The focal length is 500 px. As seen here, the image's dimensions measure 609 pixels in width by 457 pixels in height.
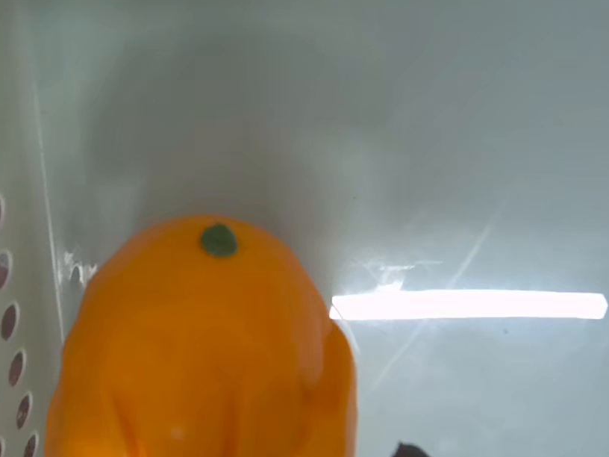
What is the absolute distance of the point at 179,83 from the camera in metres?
0.11

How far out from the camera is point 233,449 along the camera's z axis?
0.08 meters

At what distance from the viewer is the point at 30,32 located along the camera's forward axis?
0.10 m

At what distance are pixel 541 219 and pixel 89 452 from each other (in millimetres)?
103

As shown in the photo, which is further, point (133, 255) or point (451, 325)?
point (451, 325)

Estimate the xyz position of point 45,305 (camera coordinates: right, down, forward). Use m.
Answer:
(-0.074, 0.021, 0.133)

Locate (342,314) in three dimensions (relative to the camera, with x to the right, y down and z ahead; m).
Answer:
(0.008, 0.020, 0.138)

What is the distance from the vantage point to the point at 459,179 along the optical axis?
0.12 m

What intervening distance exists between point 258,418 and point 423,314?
0.205ft

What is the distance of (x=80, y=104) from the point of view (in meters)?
0.11

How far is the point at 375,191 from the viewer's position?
12.2 cm

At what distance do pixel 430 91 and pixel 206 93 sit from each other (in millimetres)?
47

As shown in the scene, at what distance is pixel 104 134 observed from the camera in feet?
0.38

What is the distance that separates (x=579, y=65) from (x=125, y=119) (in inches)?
3.64

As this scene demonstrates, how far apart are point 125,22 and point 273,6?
3.2 centimetres

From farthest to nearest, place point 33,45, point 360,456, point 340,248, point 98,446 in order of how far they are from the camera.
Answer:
1. point 360,456
2. point 340,248
3. point 33,45
4. point 98,446

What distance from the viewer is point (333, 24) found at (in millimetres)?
105

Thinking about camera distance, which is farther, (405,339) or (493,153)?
(405,339)

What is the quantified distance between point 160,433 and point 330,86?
7.3 cm

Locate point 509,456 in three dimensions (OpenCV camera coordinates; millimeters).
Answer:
(51, 56, 158)

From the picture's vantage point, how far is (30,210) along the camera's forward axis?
0.388 ft

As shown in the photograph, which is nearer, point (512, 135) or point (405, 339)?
point (512, 135)

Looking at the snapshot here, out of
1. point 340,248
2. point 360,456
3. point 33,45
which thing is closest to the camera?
point 33,45
